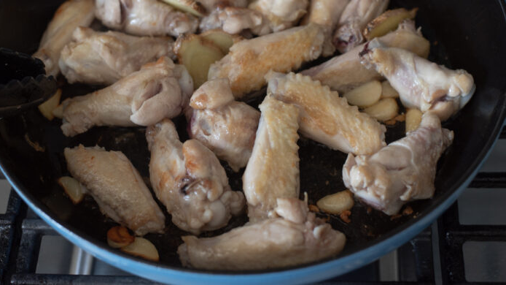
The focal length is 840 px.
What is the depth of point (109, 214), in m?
0.519
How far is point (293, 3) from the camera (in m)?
0.590
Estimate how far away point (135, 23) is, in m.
0.601
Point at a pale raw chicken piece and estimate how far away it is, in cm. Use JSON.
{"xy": [265, 242], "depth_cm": 47.0}
